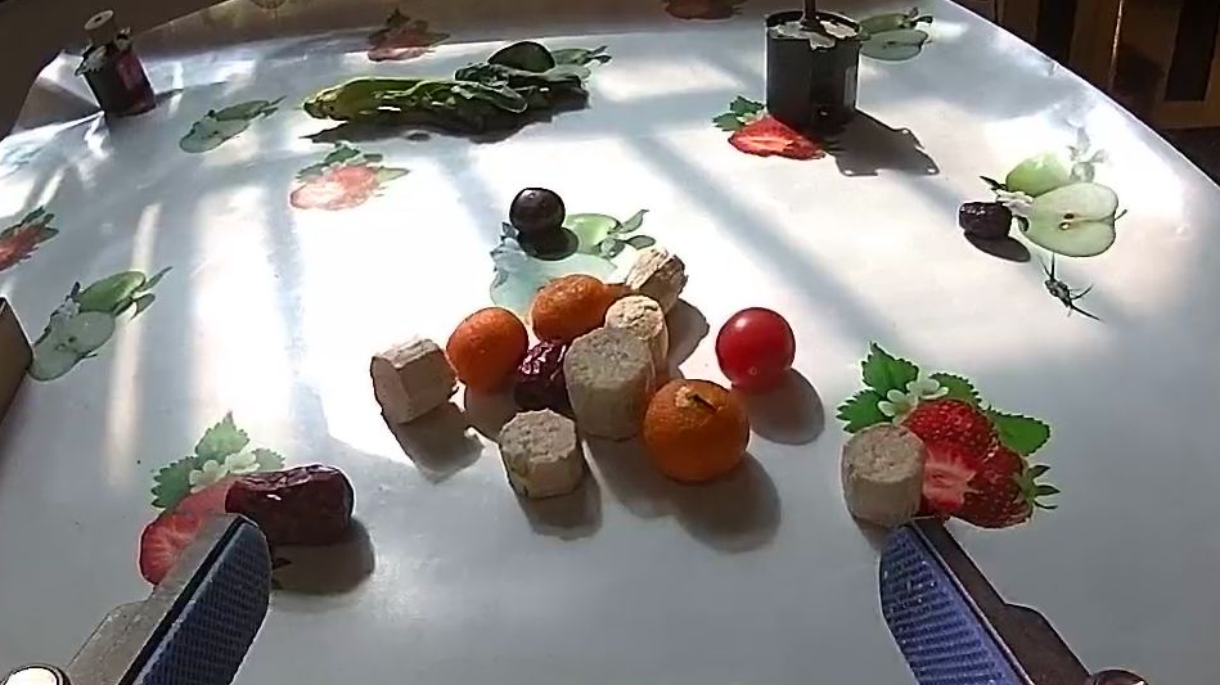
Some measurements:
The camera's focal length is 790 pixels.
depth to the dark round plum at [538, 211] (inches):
14.7
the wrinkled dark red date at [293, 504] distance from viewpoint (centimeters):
23.5
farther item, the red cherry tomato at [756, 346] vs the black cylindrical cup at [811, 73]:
black cylindrical cup
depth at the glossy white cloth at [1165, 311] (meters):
0.276
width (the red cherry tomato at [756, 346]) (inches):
1.1
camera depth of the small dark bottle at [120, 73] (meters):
0.636
